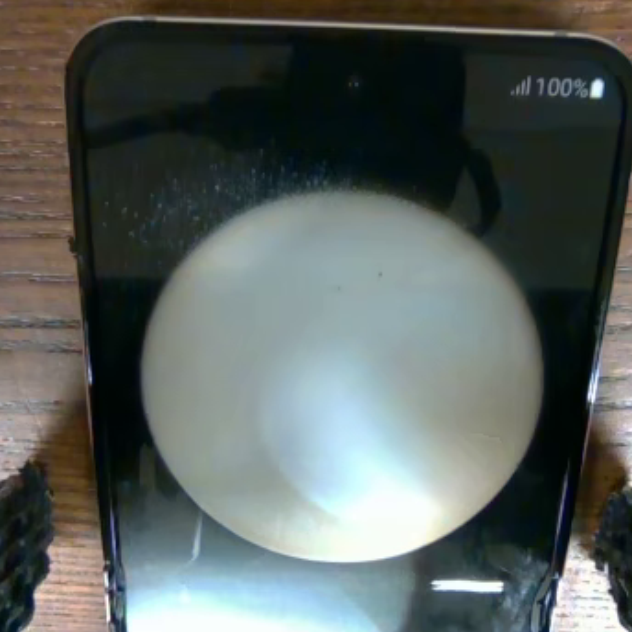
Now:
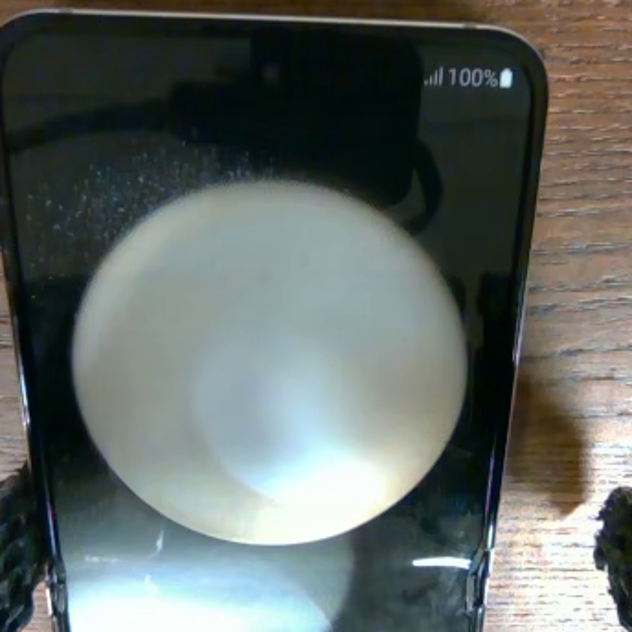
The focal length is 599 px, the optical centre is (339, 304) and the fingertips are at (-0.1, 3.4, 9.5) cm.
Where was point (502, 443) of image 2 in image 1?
[576, 468]
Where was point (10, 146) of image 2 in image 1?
[89, 153]
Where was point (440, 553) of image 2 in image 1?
[505, 579]
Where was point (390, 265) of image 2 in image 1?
[467, 280]
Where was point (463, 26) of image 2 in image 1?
[553, 34]
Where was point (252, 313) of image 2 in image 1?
[322, 325]
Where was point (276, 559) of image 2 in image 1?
[337, 577]
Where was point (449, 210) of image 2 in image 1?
[530, 224]
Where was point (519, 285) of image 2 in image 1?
[601, 304]
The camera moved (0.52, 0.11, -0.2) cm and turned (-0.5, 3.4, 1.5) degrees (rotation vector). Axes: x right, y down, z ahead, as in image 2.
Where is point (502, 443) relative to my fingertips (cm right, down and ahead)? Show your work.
Same point in image 1: (576, 468)
Lens distortion: small
With the camera's turn undone = (576, 468) rotated by (0.5, -3.4, -1.5) degrees = (539, 453)
Disparity in x = 539 - 502 = 37 px
Pixels from centre = 539 - 339 = 200 px
Depth = (focal length · move right - pixels from centre · move ahead) / disparity = (599 · 0.52 - 200 · (-0.2)) / 37 = (311.48 - (-40)) / 37 = 351.48 / 37 = 9.5 cm
Right of the camera = (x - centre x) · depth / focal length = (502 - 339) · 9.5 / 599 = 2.6 cm
Down from the camera = (y - centre y) · depth / focal length = (443 - 304) · 9.5 / 599 = 2.2 cm
Offset = (right, down, depth) - fingertips = (2.6, 2.2, 9.5) - (-0.1, 3.4, 9.5) = (2.7, -1.2, 0.0) cm
Between the fingers? maybe
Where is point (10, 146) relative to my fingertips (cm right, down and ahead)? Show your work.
Same point in image 1: (89, 153)
Lens distortion: small
With the camera's turn undone = (89, 153) rotated by (0.5, -3.4, -1.5) degrees = (41, 150)
Disparity in x = 41 - 10 = 31 px
Pixels from centre = 41 - 339 = -298 px
Depth = (focal length · move right - pixels from centre · move ahead) / disparity = (599 · 0.52 - (-298) · (-0.2)) / 31 = (311.48 - 59.6) / 31 = 251.88 / 31 = 8.1 cm
Right of the camera = (x - centre x) · depth / focal length = (10 - 339) · 8.1 / 599 = -4.4 cm
Down from the camera = (y - centre y) · depth / focal length = (146 - 304) · 8.1 / 599 = -2.1 cm
Offset = (right, down, depth) - fingertips = (-4.4, -2.1, 8.1) - (-0.1, 3.4, 9.5) = (-4.3, -5.5, -1.4) cm
Between the fingers? no
